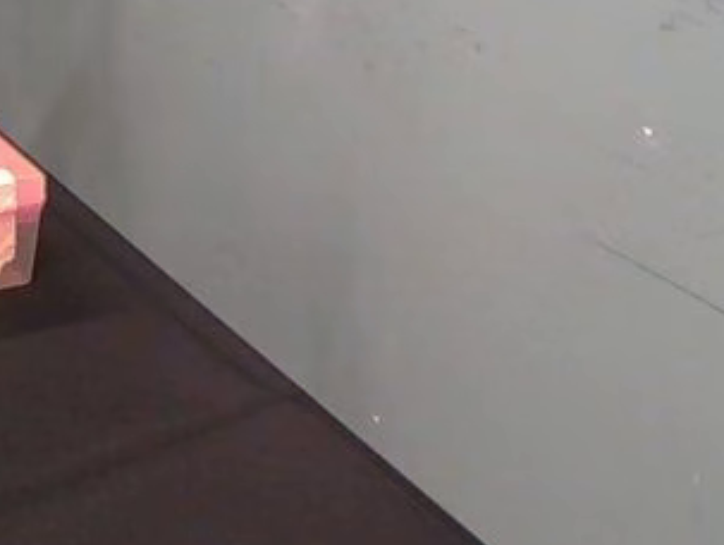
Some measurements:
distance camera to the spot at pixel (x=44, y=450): 13 in.
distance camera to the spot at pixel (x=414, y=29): 30 in.
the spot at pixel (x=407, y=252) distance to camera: 32 in.
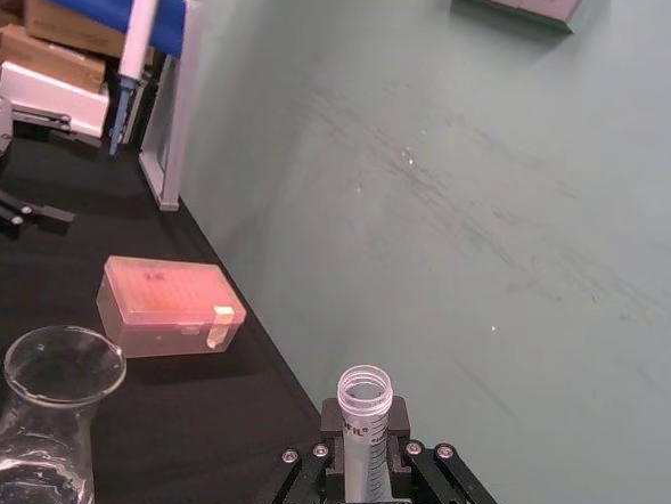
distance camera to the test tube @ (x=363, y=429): 6 in.
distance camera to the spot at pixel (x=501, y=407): 27 in.
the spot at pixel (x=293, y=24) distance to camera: 44 in.
